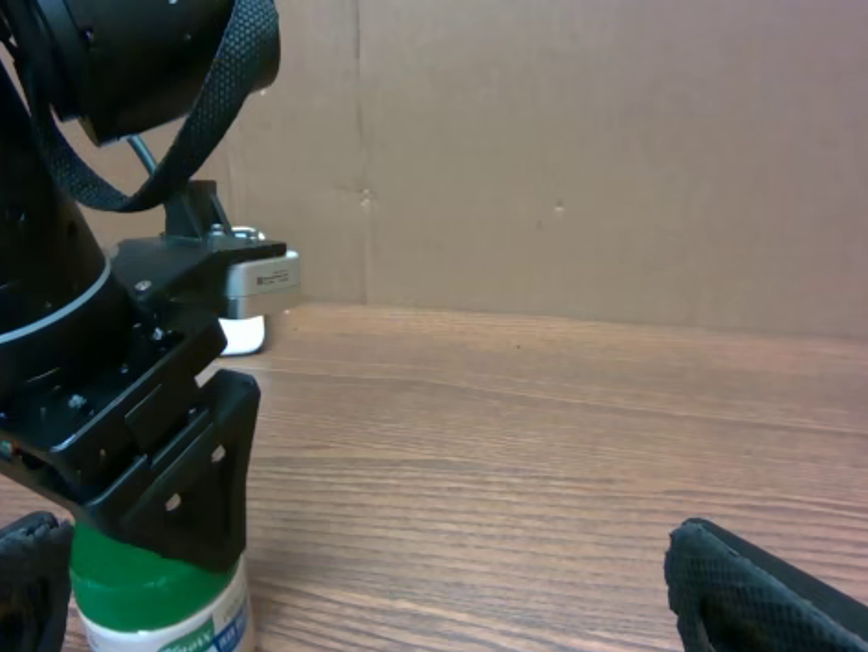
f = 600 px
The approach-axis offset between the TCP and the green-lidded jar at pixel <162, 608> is 8.2 cm.
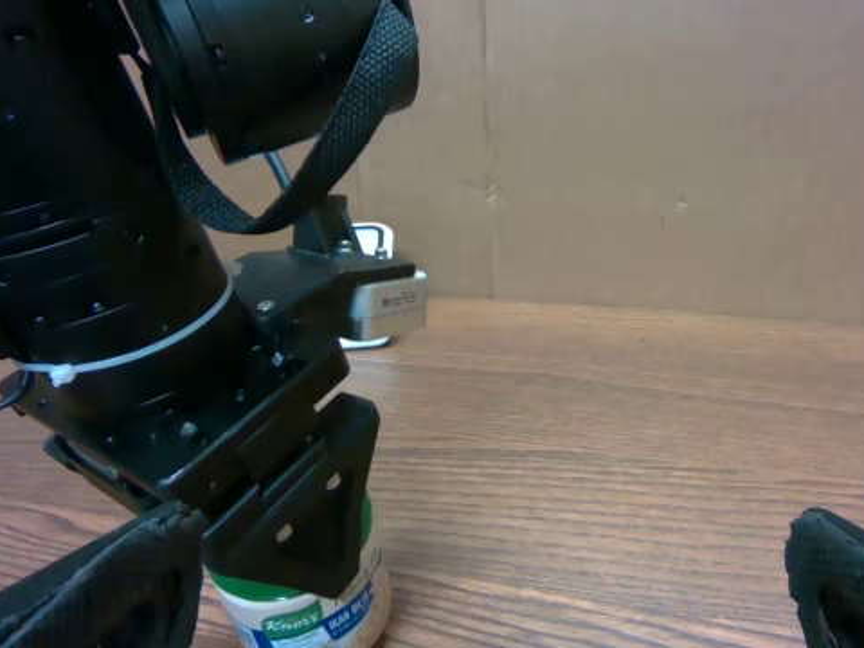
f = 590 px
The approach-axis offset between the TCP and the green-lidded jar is 8.1 cm.
